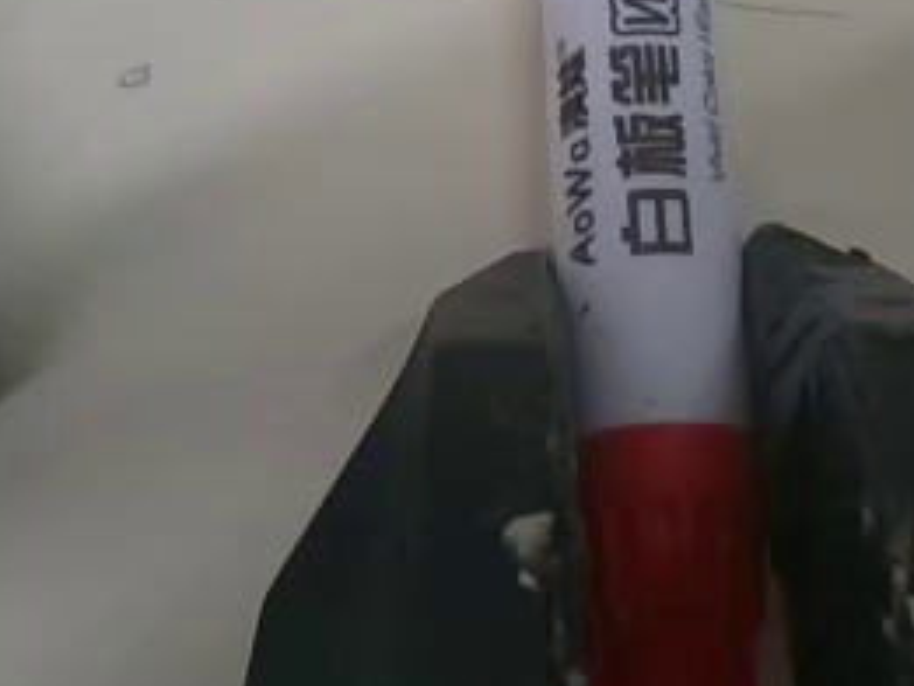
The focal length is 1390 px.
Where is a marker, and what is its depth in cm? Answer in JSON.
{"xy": [642, 197], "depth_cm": 9.8}
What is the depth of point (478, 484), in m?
0.069
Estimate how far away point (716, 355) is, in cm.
9.4
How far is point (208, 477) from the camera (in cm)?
10.0
